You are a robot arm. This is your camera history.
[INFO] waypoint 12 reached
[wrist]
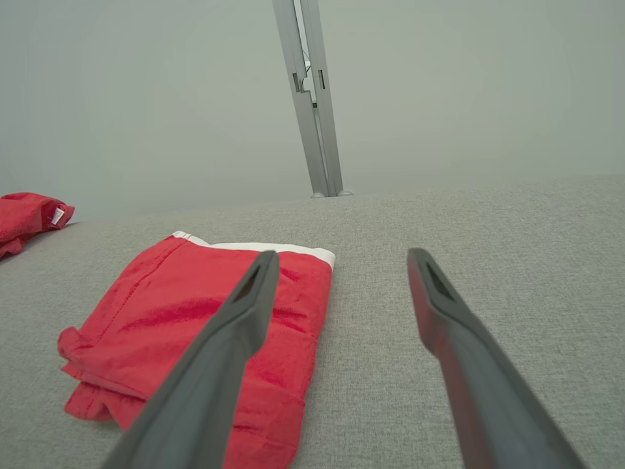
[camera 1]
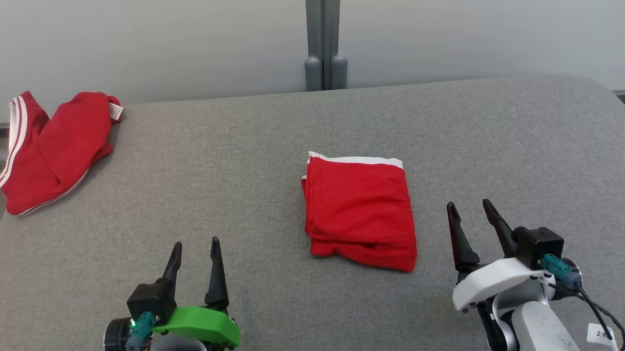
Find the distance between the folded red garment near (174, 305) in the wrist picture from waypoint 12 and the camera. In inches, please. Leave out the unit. 8.9
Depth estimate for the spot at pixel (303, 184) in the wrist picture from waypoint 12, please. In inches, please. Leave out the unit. 30.6
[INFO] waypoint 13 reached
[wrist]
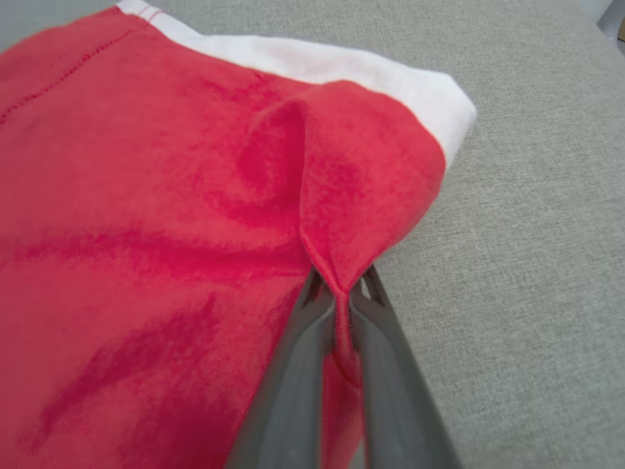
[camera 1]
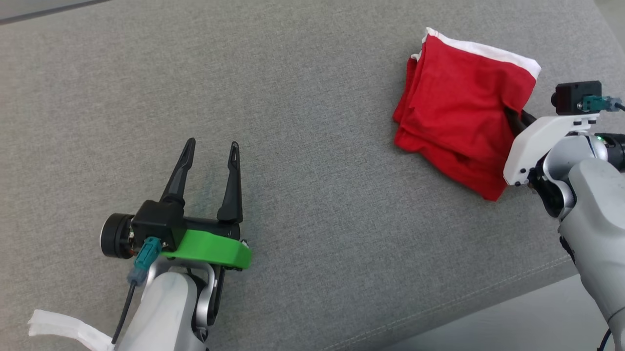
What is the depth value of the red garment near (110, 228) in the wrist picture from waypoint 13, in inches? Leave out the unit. 5.0
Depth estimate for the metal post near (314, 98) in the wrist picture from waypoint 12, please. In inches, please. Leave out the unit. 26.3
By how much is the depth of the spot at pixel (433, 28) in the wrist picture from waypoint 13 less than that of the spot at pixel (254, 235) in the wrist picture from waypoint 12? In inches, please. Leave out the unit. 7.5
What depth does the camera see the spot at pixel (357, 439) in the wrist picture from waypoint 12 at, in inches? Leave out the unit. 7.2
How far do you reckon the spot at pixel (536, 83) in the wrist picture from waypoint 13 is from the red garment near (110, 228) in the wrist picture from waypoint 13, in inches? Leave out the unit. 9.2
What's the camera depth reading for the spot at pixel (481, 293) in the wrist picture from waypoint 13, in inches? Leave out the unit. 5.0
